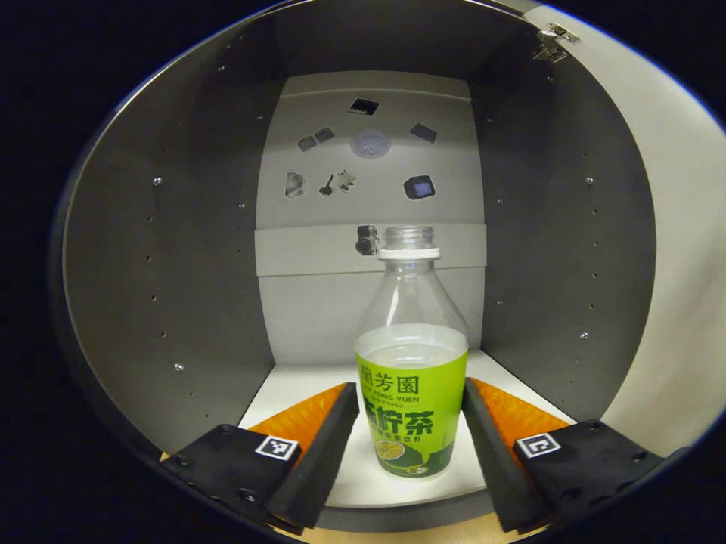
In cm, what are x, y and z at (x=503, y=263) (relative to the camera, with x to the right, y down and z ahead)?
(18.9, -1.4, 28.8)

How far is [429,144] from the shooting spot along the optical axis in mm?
330

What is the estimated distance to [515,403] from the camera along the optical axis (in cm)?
8.5

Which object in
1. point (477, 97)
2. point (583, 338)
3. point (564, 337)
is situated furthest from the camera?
point (477, 97)

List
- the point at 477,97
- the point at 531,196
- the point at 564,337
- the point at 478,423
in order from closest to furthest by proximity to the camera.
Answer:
the point at 478,423 → the point at 564,337 → the point at 531,196 → the point at 477,97

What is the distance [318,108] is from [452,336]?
1.430ft

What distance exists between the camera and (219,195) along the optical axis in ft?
0.762

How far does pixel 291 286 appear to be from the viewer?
13.53 inches

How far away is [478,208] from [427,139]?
6.17 inches

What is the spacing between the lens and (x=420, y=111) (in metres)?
0.322

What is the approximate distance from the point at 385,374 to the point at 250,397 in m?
0.259

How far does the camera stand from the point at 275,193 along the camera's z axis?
0.336 meters

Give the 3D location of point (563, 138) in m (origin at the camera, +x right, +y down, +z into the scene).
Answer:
(0.190, -0.157, 0.141)

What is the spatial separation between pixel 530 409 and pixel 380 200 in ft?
1.077

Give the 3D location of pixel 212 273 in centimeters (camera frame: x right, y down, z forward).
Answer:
(-16.6, 0.1, 22.7)

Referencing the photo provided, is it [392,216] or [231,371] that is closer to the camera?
[231,371]

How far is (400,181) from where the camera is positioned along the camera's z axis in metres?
0.335

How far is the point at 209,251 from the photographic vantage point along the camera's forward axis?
0.222 meters

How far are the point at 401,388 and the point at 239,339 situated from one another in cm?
24.8

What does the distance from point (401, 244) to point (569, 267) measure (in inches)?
7.37

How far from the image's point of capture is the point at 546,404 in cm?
17.2

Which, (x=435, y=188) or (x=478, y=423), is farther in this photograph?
(x=435, y=188)

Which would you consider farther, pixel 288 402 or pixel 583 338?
pixel 288 402
